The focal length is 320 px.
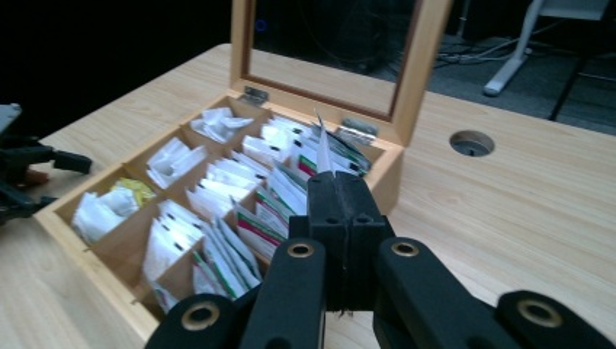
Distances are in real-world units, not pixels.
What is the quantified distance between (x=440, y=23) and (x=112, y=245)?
304 millimetres

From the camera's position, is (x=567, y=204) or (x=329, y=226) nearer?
(x=329, y=226)

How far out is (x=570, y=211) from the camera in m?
0.292

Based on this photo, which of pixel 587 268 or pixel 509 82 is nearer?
pixel 587 268

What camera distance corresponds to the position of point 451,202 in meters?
0.316

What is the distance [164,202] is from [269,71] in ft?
0.613

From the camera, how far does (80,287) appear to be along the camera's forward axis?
0.296 m

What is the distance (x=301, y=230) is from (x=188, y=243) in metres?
0.179

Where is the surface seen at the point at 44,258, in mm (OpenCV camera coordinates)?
(-273, 87, 325)

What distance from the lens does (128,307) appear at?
0.199 m

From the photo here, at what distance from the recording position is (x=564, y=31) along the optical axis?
5.893 feet

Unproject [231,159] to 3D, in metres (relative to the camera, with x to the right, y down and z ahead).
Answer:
(-0.072, -0.014, 0.302)

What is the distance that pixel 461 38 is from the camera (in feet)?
6.496

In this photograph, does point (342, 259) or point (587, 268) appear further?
point (587, 268)

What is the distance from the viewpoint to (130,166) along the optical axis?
1.003ft

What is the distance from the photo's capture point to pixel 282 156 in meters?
0.288

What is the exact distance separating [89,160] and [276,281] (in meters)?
0.453
